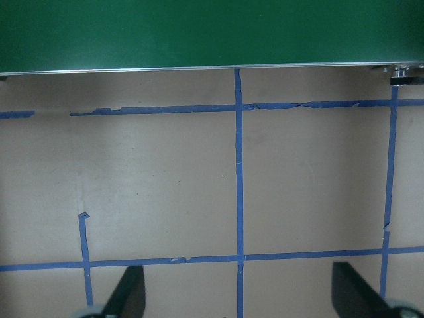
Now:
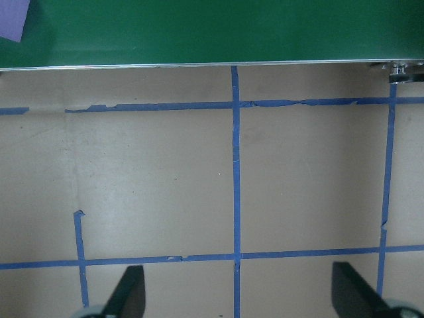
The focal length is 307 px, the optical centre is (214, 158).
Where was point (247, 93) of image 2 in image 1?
[250, 96]
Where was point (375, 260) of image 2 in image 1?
[378, 262]
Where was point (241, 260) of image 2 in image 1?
[244, 262]
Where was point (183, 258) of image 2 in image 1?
[187, 260]
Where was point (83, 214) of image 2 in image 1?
[87, 216]
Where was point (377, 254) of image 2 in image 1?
[380, 255]
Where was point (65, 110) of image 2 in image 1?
[71, 114]
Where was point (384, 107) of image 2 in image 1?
[386, 109]
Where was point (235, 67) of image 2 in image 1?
[238, 70]
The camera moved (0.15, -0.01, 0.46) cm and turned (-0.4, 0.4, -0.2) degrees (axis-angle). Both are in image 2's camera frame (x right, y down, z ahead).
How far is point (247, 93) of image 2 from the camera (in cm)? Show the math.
Same point in image 1: (250, 96)
Lens distortion: small
Corrected for the turn = (250, 96) rotated by (0.4, -0.4, 0.2) degrees = (248, 94)
Parallax in x = 248 - 247 = 1 px, too small to triangulate
Depth by eye: about 45.7 cm
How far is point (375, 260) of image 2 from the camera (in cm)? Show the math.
Same point in image 1: (378, 262)
Lens distortion: small
Corrected for the turn = (378, 262) rotated by (0.4, -0.4, 0.2) degrees = (375, 260)
Parallax in x = 375 - 375 = 0 px, too small to triangulate
Depth by eye: about 50.9 cm
